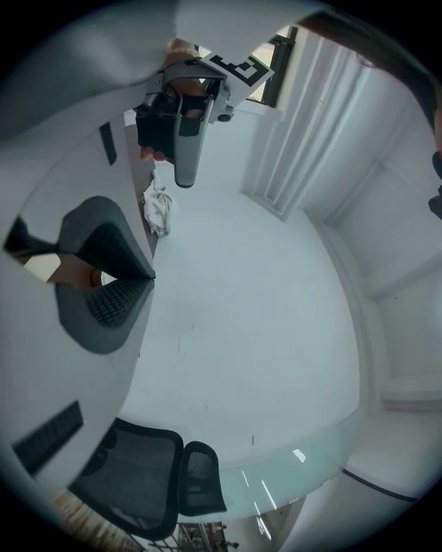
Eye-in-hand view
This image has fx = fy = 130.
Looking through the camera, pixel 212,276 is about 100 centimeters away.
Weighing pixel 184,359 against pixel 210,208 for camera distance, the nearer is pixel 184,359.
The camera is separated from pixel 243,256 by 114 centimeters.
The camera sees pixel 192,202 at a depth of 143 centimeters.
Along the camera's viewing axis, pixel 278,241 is 132 centimeters out.
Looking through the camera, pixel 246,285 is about 101 centimeters away.
